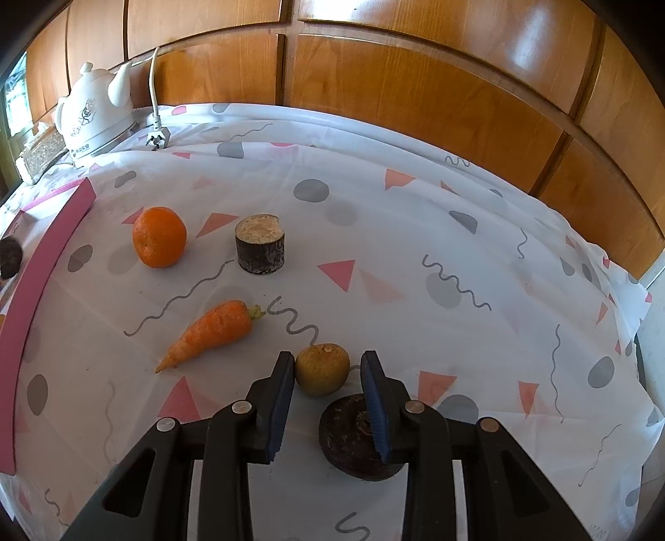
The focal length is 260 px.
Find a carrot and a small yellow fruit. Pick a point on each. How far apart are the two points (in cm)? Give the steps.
Carrot: pixel (225, 323), depth ≈ 12.1 cm
Small yellow fruit: pixel (322, 365), depth ≈ 11.1 cm
Offset across the image ≈ 5.2 cm
Depth offset = 12.1 − 11.1 = 1.0 cm
Straight-line distance = √(offset across the image² + depth offset²) = √(5.2² + 1.0²) = 5.3 cm
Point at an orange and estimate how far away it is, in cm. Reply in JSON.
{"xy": [160, 232], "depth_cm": 13.0}
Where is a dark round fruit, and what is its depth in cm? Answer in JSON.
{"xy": [345, 430], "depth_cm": 9.6}
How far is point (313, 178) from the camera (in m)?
0.215
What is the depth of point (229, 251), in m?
0.167
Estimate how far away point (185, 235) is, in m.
0.146
